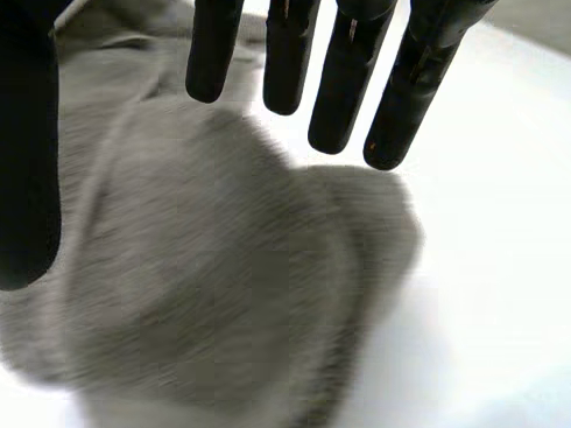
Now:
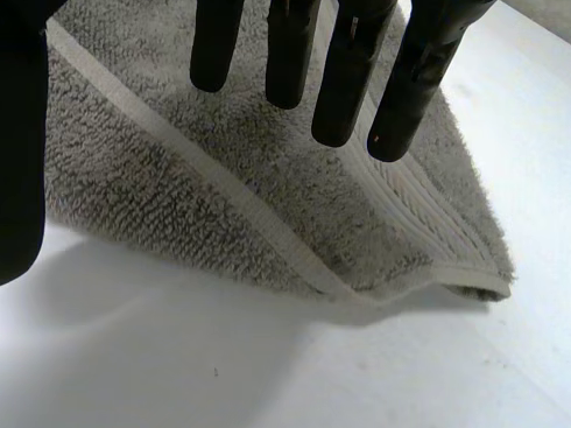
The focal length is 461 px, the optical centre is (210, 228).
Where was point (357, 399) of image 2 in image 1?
out of view
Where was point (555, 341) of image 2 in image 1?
out of view
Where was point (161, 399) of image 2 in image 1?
out of view
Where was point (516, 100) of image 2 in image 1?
out of view
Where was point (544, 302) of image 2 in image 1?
out of view
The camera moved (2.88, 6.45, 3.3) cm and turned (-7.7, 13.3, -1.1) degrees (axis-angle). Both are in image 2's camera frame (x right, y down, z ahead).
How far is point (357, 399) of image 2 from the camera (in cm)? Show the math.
Same point in image 1: out of view, so can't triangulate
Depth ≈ 14.2 cm
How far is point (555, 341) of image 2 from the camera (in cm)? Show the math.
Same point in image 1: out of view, so can't triangulate
Depth ≈ 19.0 cm
